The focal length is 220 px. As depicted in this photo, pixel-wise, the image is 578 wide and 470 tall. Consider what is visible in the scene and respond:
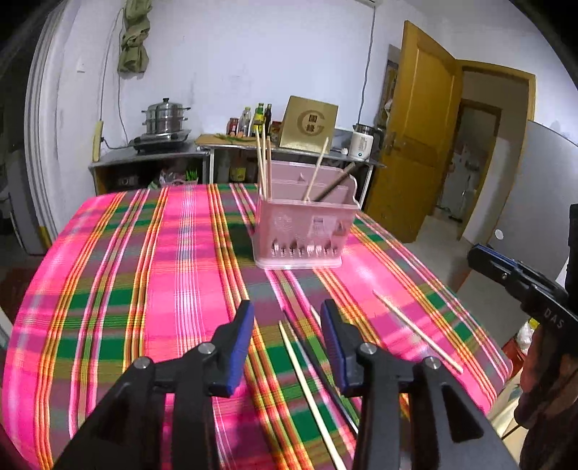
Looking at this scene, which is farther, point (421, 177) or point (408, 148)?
point (421, 177)

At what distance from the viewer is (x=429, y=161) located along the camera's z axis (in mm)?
1515

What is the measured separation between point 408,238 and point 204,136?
1.986 m

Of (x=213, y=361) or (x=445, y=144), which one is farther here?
(x=445, y=144)

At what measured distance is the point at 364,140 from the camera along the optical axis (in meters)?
1.197

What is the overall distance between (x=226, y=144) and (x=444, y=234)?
112.75 inches

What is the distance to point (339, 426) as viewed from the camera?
6.19 inches

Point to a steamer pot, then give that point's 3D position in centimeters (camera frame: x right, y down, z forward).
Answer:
(164, 115), at (-68.1, -74.7, 94.9)

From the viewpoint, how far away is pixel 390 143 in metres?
1.321

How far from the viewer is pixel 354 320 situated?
272mm

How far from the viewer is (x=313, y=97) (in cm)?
137.2

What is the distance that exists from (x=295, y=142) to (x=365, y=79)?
38.85 inches

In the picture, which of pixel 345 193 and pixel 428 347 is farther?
pixel 345 193

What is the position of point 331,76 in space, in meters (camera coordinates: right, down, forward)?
(0.343, -1.298, 1.284)

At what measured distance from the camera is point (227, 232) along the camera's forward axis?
1.317 ft

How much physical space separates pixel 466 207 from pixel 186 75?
4.453 metres

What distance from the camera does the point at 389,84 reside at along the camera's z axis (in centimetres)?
134.4

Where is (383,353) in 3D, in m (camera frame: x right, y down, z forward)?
(0.037, 0.040, 0.073)
